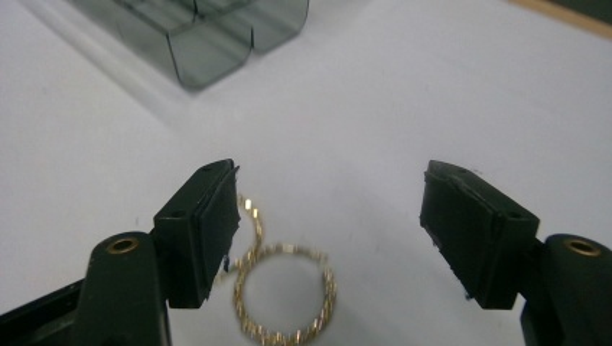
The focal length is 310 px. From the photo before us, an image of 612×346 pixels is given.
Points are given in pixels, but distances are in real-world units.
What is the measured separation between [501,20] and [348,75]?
7.54 inches

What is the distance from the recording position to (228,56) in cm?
22.1

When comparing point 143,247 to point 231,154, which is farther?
point 231,154

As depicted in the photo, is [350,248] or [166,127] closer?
[350,248]

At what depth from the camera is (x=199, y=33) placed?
0.772 ft

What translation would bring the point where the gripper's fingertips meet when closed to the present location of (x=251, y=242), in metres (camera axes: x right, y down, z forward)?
(-0.034, 0.027, 0.038)

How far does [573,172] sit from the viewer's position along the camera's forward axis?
199mm

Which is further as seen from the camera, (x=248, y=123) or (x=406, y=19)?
(x=406, y=19)

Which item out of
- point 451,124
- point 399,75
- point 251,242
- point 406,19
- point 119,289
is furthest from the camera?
point 406,19

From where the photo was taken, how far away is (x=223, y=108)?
0.652 feet

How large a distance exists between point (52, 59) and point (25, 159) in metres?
0.086

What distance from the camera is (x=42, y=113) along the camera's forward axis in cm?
18.3

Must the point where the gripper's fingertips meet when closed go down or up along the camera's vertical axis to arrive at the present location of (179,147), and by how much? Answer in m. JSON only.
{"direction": "up", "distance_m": 0.021}

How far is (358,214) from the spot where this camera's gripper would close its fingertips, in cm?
5.8

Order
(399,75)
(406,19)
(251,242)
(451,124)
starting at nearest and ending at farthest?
(251,242), (451,124), (399,75), (406,19)

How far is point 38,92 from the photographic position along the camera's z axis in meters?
0.192

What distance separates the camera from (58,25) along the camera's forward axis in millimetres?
232

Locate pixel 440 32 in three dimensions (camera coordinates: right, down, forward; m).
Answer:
(0.122, -0.127, 0.281)

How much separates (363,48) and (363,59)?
1.6 cm

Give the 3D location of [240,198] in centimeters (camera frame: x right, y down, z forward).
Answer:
(-3.4, 1.3, 16.3)

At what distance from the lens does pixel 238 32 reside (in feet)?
0.783

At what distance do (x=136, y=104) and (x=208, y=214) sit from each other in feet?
0.506

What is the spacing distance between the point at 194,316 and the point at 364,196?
0.101 metres

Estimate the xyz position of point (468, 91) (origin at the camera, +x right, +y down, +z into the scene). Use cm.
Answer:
(12.3, -6.1, 23.5)

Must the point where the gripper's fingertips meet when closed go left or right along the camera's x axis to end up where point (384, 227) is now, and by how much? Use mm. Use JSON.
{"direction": "right", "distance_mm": 32}

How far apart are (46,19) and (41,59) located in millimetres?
50

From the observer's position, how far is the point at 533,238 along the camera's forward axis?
0.067m
